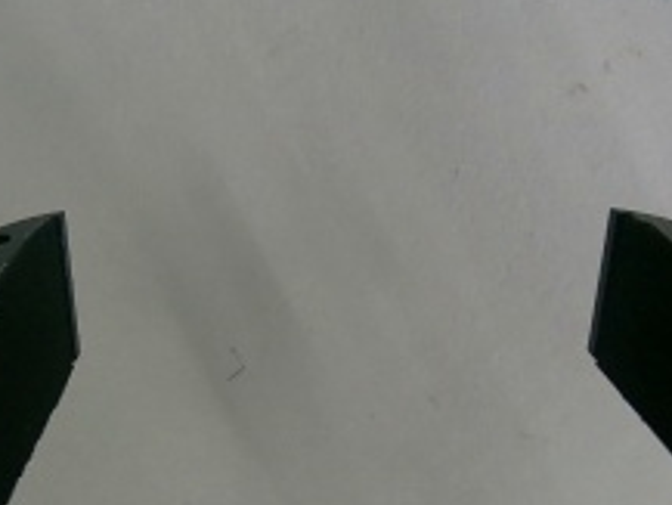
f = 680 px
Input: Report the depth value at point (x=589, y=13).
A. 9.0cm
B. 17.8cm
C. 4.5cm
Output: B.
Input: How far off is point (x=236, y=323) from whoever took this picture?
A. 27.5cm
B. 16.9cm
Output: B.
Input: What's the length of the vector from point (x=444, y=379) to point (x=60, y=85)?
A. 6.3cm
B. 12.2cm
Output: B.
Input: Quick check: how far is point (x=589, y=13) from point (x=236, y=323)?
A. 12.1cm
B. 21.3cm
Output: A.
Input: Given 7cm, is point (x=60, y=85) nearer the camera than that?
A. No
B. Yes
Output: A.
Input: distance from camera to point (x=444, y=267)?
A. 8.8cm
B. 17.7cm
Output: B.
